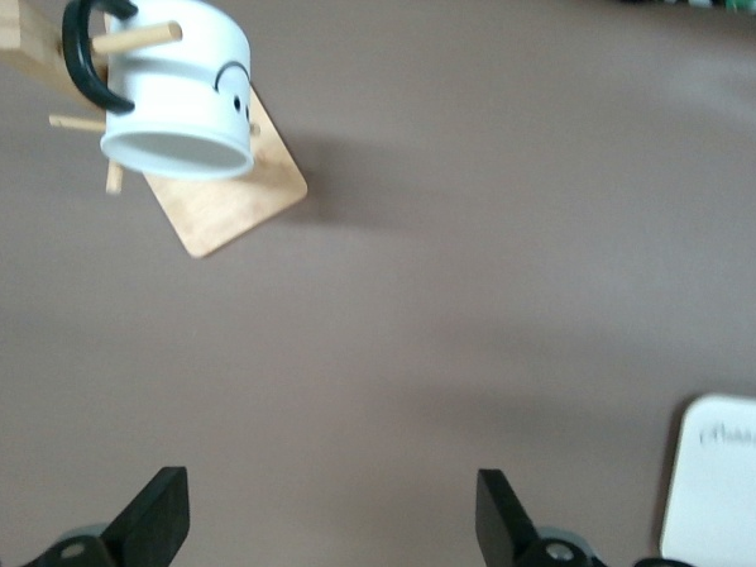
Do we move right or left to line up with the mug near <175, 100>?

left

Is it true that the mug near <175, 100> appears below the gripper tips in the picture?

no

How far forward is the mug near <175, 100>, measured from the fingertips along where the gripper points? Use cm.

roughly 13.6 centimeters

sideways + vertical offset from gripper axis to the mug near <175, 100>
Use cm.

10.0 centimeters left, 17.3 centimeters up

